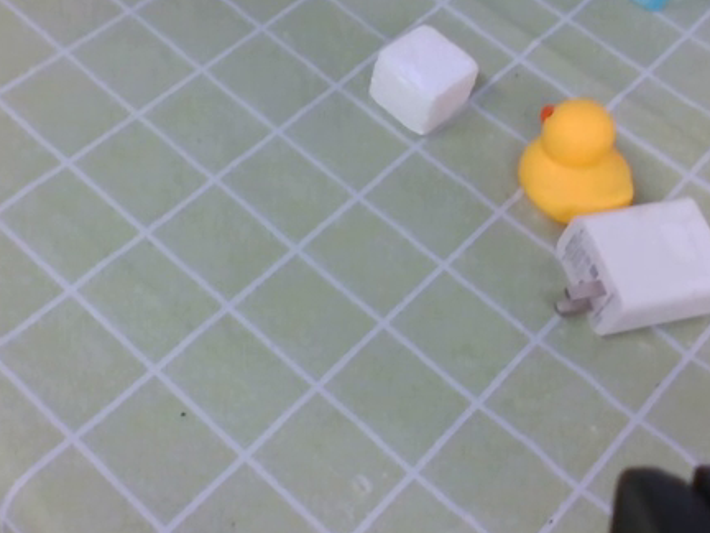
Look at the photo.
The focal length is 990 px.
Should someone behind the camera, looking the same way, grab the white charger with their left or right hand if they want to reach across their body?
left
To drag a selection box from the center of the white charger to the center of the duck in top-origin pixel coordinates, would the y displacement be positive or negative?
negative
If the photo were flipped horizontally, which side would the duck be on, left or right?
left
